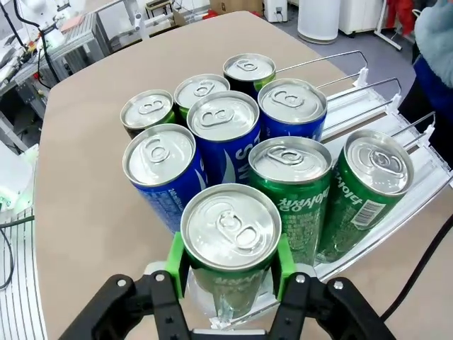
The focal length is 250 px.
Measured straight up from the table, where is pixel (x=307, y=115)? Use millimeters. approx. 138 mm
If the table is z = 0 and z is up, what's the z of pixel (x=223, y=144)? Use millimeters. approx. 138 mm
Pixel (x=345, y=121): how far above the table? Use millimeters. approx. 0 mm
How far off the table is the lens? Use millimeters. approx. 263 mm
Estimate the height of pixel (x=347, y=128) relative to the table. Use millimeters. approx. 0 mm
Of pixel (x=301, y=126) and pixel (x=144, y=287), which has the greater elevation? pixel (x=144, y=287)
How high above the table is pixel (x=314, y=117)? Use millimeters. approx. 138 mm
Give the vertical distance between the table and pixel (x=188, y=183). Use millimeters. approx. 130 mm
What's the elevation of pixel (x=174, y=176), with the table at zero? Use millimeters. approx. 142 mm
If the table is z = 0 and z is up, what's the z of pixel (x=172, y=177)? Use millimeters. approx. 142 mm
